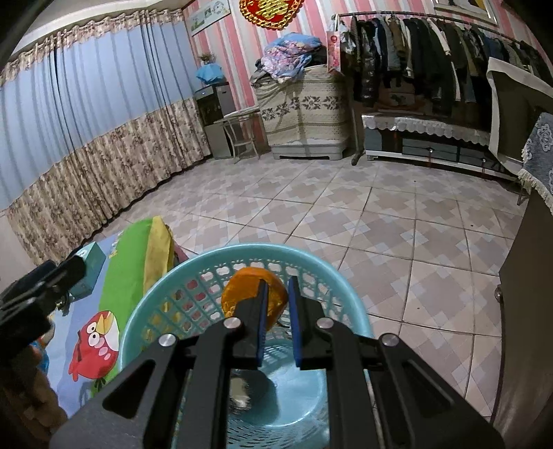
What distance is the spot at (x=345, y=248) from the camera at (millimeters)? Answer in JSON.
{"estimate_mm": 927}
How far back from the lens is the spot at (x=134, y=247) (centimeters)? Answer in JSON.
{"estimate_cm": 36.6}
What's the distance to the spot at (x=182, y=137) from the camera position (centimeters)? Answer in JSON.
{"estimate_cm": 248.2}
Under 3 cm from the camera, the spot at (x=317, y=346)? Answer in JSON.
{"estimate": false}
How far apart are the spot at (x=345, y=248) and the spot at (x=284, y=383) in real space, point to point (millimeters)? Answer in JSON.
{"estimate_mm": 715}
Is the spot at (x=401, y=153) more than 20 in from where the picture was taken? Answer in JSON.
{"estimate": true}
